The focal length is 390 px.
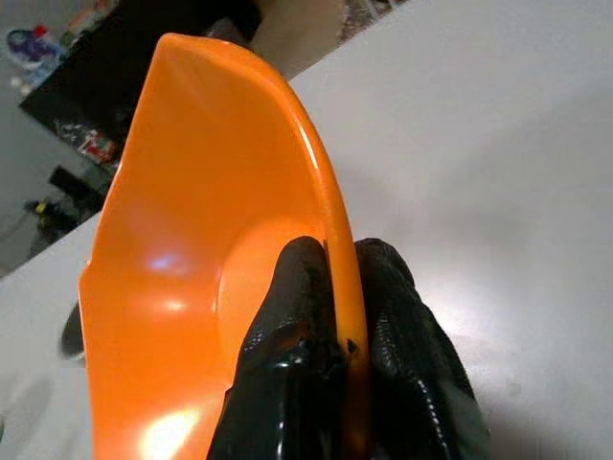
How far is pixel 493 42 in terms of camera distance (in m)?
0.329

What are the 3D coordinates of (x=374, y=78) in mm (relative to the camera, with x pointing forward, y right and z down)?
(411, 75, -158)

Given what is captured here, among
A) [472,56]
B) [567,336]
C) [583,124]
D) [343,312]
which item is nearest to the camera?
[343,312]

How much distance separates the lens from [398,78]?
38.4cm

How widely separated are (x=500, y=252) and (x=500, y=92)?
5.56 inches

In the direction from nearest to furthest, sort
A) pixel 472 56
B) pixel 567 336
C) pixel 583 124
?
1. pixel 567 336
2. pixel 583 124
3. pixel 472 56

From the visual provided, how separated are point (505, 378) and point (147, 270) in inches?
7.02

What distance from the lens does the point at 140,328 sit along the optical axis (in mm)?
198

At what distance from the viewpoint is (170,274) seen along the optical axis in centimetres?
19.9

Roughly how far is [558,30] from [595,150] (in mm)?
131

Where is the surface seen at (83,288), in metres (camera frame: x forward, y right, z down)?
(0.196, -0.109, 0.030)

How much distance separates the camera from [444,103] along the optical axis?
0.319 metres

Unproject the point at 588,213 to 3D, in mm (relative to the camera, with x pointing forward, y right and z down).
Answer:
(200, 146, -8)

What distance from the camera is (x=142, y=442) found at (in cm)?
17.7

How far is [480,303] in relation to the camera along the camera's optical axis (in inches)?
8.05

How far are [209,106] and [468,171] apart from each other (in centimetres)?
19.5

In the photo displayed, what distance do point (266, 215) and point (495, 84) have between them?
0.238m

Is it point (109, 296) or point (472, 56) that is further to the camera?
point (472, 56)

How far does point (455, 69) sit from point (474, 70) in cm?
2.1

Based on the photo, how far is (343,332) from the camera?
0.203 ft

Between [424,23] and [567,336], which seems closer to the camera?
[567,336]

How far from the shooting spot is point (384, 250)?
0.080 m

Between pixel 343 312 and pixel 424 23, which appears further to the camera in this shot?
pixel 424 23
